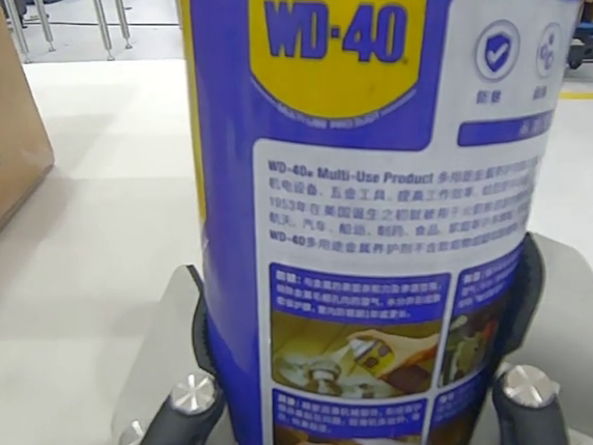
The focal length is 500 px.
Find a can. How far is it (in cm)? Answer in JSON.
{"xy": [380, 2], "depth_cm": 5.7}
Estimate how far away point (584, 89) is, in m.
2.40
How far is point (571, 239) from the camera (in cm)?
141.2
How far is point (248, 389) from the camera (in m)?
0.09
